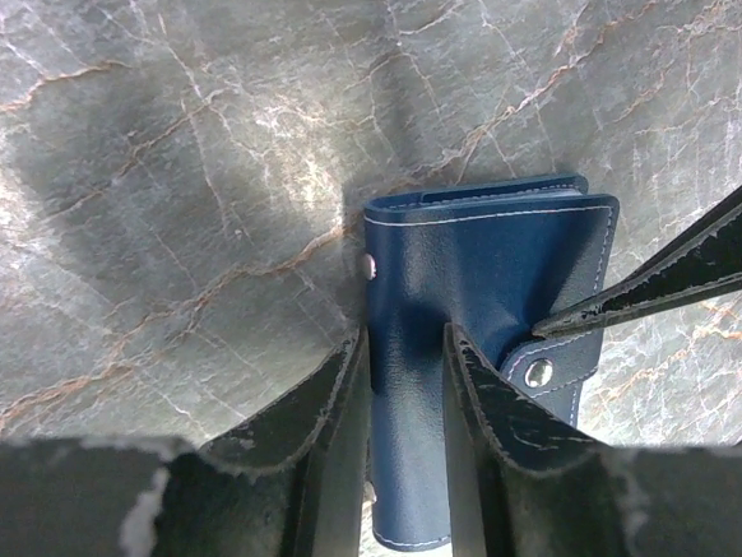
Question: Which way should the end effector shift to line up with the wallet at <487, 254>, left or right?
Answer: right

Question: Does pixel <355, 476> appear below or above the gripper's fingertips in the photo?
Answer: below

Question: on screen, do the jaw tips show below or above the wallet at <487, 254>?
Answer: below

